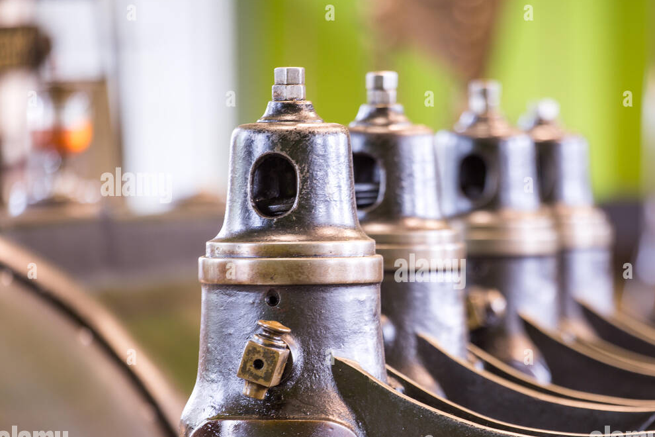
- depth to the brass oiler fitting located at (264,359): 97 centimetres
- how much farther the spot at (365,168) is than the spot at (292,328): 20 centimetres
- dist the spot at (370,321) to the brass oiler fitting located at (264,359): 8 centimetres
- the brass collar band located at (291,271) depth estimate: 98 centimetres
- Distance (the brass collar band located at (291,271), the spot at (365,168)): 23 centimetres
